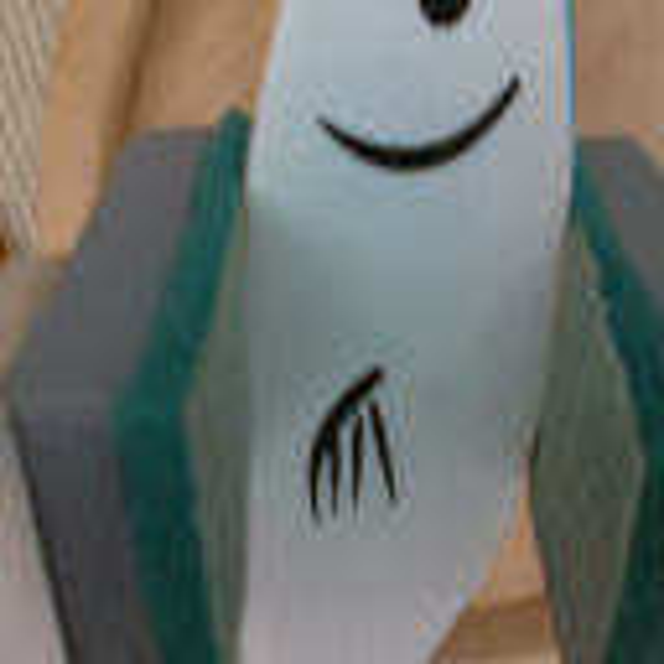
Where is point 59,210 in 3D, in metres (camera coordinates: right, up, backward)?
(-0.039, 0.014, -0.092)

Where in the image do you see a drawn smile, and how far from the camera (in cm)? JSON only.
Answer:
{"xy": [407, 158], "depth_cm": 6.9}

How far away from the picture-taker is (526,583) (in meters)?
0.122

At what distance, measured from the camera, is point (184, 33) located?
0.271ft

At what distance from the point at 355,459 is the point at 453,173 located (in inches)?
1.21

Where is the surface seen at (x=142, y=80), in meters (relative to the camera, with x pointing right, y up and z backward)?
(-0.026, 0.027, -0.088)

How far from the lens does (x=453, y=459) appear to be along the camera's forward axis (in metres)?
0.085

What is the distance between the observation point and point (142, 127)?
9.0 centimetres

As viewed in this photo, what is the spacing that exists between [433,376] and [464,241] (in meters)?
0.014

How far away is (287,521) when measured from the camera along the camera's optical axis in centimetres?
8.7

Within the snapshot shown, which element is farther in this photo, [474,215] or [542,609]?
[542,609]

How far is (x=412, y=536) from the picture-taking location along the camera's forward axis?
0.089m

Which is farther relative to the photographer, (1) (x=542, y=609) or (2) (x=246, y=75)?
(1) (x=542, y=609)

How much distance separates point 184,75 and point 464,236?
41 millimetres

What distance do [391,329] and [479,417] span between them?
0.051 ft

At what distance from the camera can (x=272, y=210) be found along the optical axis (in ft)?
0.233

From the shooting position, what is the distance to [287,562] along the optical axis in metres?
0.090
